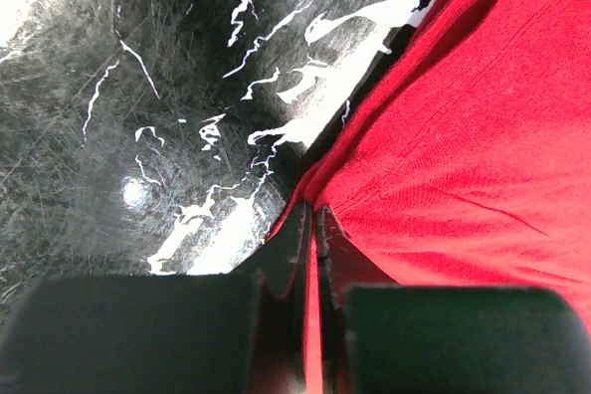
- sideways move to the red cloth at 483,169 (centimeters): right by 6.8
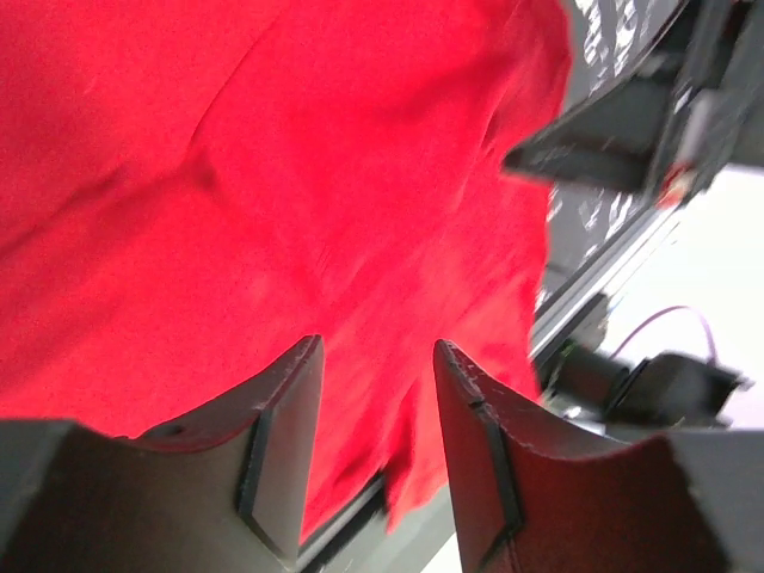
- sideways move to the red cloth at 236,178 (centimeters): left by 6.1
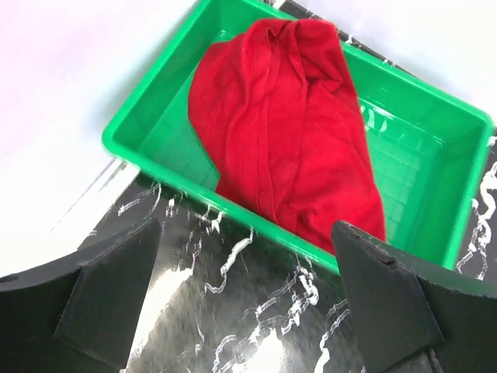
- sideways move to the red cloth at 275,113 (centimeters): right by 3.1
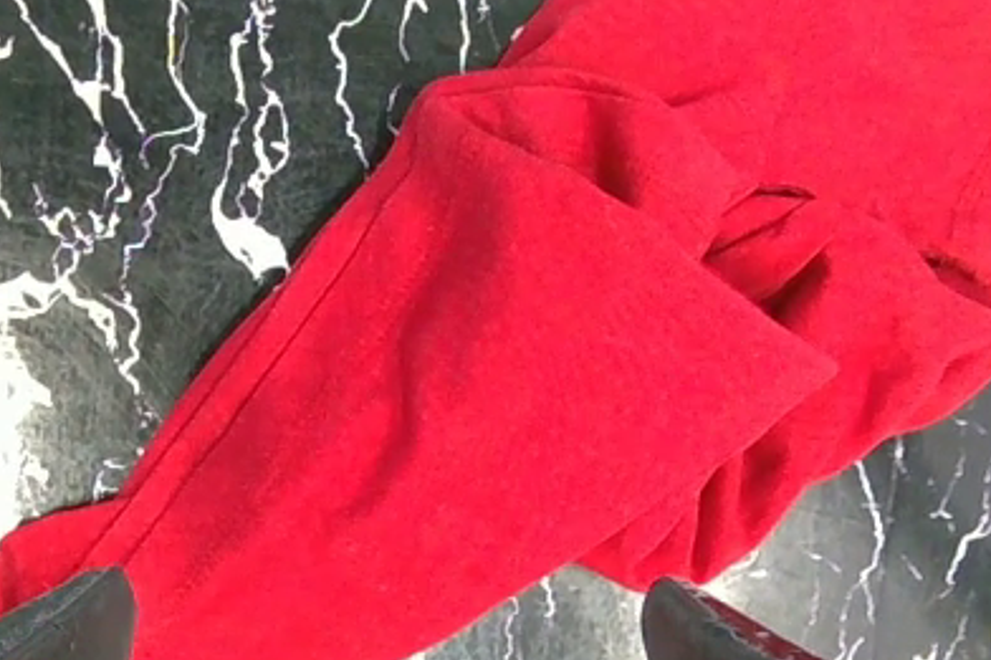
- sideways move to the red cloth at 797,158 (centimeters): right by 14.1
